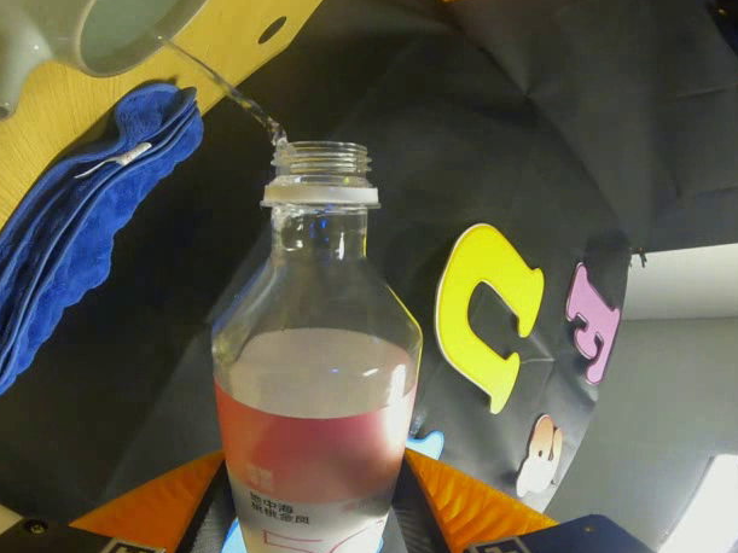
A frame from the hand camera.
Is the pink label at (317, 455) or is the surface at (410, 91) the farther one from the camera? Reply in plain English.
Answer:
The surface at (410, 91) lies farther out.
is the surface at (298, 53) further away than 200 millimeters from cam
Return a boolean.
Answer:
true
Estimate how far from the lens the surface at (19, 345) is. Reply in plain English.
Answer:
It's roughly 182 millimeters from the lens.
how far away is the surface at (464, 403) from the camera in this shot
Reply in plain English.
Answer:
It's roughly 688 millimeters from the lens.
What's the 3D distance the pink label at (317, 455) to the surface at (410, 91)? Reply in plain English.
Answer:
Looks like 648 millimeters.
